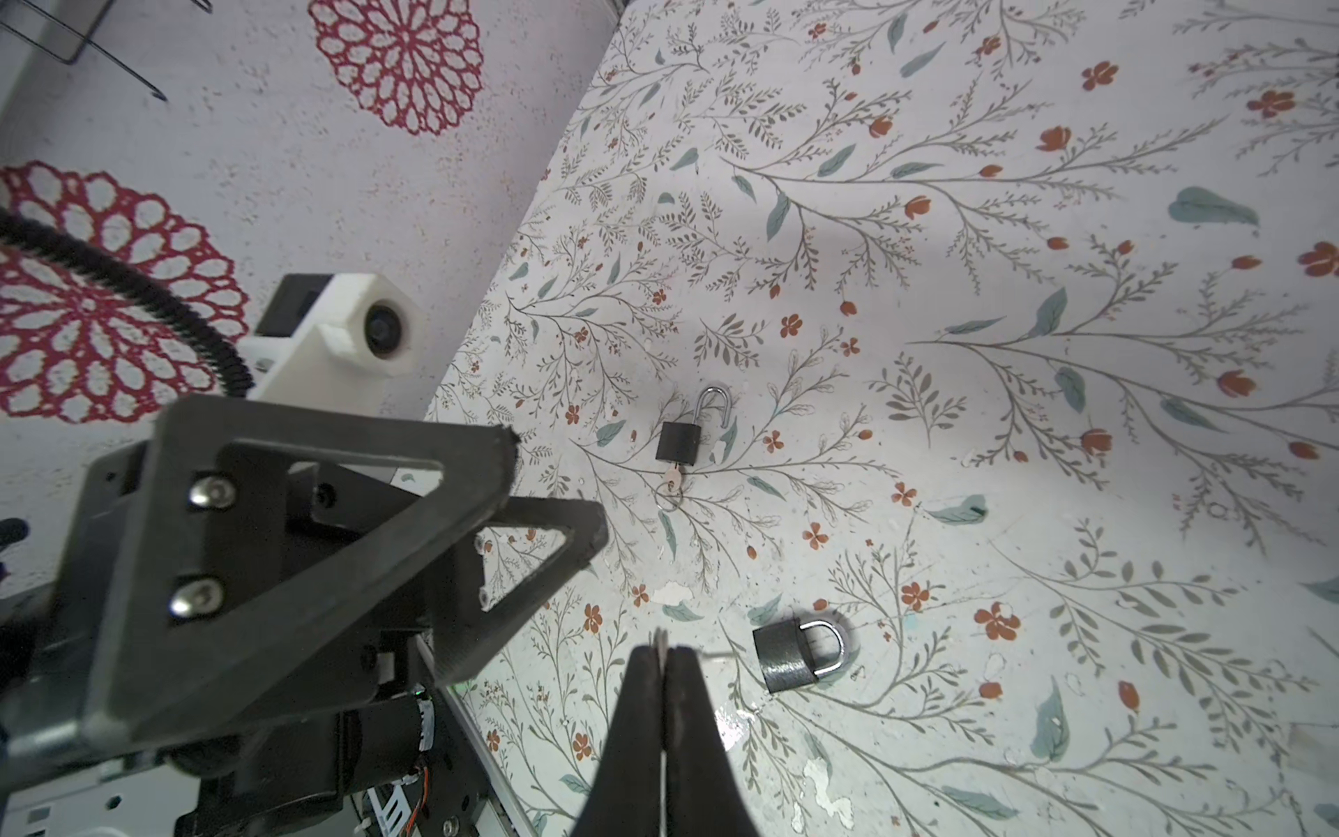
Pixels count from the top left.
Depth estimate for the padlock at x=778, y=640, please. approximately 26.6 cm
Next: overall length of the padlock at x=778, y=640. approximately 5.0 cm
